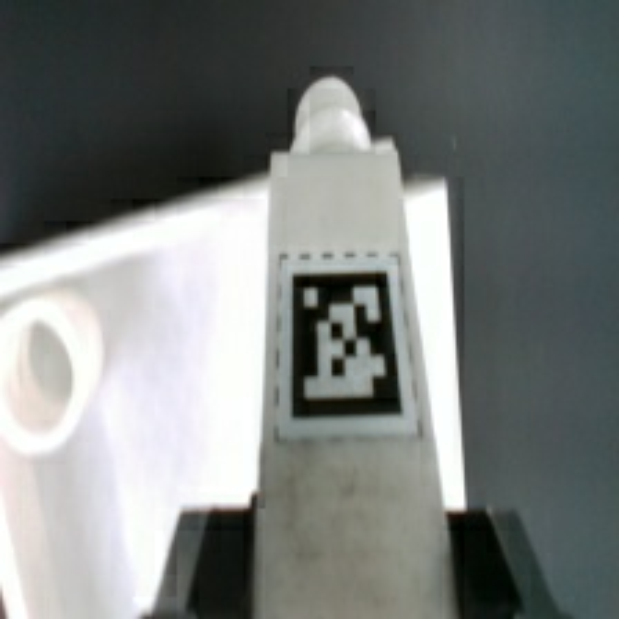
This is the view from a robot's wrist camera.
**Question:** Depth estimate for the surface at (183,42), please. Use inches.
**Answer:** about 7.0 inches

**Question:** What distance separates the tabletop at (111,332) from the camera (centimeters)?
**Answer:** about 18.4 centimeters

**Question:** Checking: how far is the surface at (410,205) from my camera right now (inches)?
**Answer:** about 6.7 inches

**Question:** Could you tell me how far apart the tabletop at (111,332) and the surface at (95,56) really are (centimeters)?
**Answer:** about 6.3 centimeters

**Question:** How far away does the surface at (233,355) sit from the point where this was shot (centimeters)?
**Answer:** about 19.3 centimeters

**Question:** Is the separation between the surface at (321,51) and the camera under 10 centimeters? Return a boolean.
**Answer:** false

